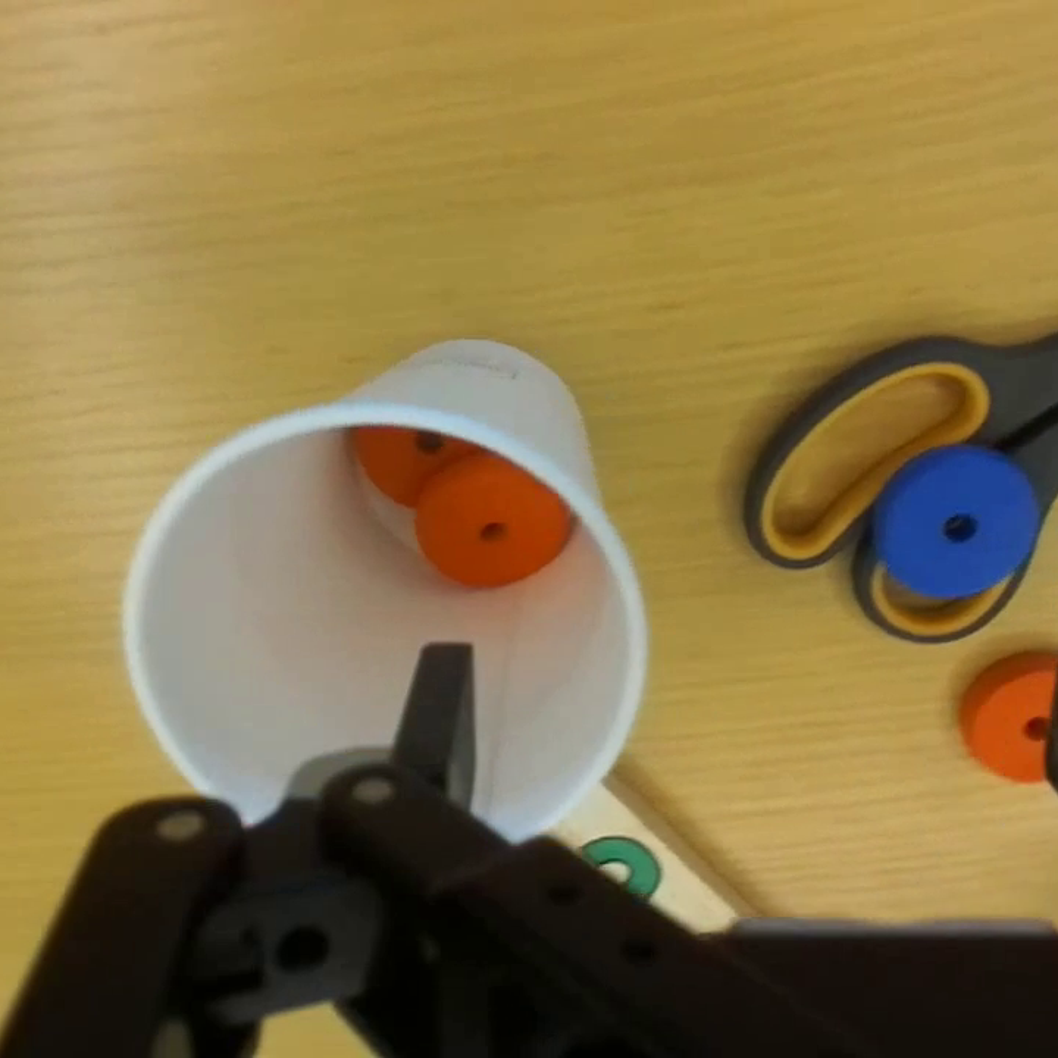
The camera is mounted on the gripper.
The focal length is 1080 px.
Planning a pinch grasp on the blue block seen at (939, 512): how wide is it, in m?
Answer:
0.038 m.
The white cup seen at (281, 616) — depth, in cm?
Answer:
21.5 cm.
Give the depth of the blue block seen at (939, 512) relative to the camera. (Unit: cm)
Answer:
25.1 cm.
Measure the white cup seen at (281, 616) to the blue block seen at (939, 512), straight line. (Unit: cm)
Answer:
15.0 cm.
